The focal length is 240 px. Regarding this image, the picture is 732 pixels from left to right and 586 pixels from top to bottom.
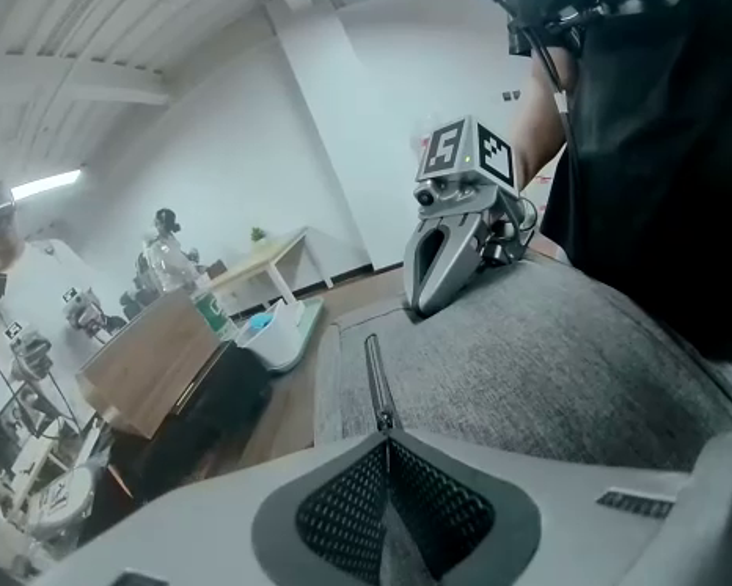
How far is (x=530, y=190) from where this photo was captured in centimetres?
212.6

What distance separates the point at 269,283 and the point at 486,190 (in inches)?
110.28

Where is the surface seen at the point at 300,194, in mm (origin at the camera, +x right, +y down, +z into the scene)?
(-672, -1014, 2324)

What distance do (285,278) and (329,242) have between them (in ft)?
2.316

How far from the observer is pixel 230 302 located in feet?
9.311

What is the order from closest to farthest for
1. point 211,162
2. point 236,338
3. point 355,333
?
1. point 355,333
2. point 236,338
3. point 211,162

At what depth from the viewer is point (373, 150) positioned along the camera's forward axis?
1.950 meters

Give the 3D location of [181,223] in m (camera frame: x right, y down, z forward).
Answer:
(-2.188, -0.839, 2.417)

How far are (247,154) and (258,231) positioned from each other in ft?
2.651

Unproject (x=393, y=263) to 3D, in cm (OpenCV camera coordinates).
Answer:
(27.7, -30.7, 238.6)

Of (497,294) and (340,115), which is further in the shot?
(340,115)

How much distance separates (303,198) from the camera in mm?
2345

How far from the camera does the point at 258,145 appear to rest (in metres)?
2.084

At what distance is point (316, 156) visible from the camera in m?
2.146

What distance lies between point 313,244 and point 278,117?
4.378 feet

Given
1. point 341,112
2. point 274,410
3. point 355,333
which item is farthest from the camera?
point 341,112

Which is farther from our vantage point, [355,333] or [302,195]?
[302,195]

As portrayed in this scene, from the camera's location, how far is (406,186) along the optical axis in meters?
2.089

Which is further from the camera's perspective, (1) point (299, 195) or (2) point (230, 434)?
(1) point (299, 195)

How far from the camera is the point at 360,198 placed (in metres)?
2.130

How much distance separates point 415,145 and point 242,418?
2.309m

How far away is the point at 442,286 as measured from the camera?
20.6 centimetres

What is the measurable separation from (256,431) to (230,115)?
2820 mm
